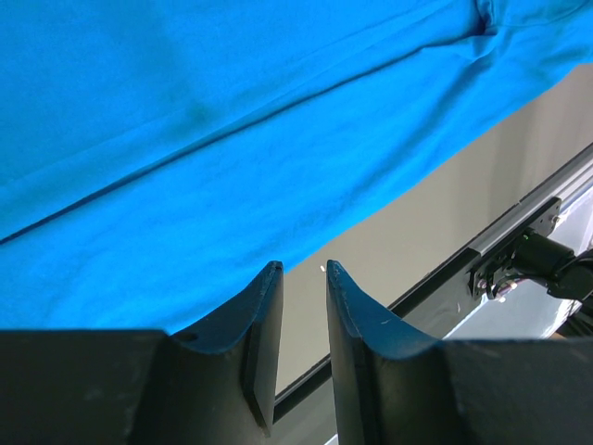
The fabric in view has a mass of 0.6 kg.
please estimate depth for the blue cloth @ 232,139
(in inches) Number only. 8.2
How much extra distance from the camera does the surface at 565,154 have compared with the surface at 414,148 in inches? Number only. 8.0
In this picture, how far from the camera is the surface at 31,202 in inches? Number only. 6.5
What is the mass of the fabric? The fabric has a mass of 0.6 kg.
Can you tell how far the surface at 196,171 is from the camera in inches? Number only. 8.0
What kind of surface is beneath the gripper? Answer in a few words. A plain, pale greyish surface
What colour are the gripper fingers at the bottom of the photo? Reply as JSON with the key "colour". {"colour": "black"}
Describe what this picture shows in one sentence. A bright blue piece of fabric with folds lies across a pale surface, with two dark gripper fingers in the foreground and a dark bar with a black fitting at the lower right.
